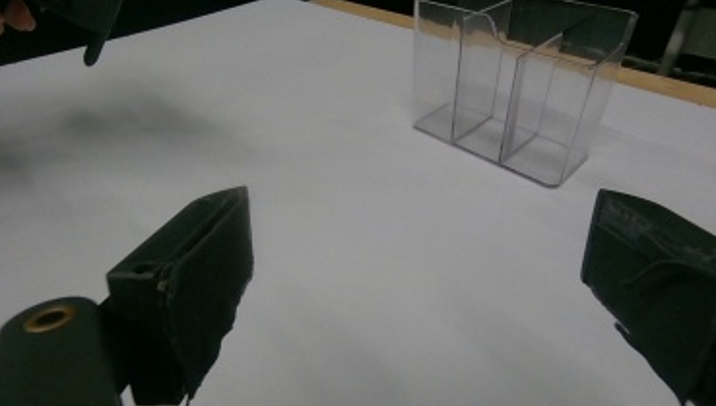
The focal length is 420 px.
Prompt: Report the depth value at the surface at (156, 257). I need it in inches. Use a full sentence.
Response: Along the camera's viewing axis, the surface at (156, 257) is 2.7 inches out.

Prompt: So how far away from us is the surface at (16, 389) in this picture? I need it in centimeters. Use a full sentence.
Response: The depth of the surface at (16, 389) is 5.1 centimeters.

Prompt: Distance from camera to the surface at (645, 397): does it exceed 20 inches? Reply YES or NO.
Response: NO

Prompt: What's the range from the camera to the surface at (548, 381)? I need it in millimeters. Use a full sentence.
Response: The camera is separated from the surface at (548, 381) by 178 millimeters.

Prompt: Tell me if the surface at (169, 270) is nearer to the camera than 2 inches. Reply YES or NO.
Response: NO

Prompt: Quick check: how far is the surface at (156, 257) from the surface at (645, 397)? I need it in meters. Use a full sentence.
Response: The Euclidean distance from the surface at (156, 257) to the surface at (645, 397) measures 0.196 meters.

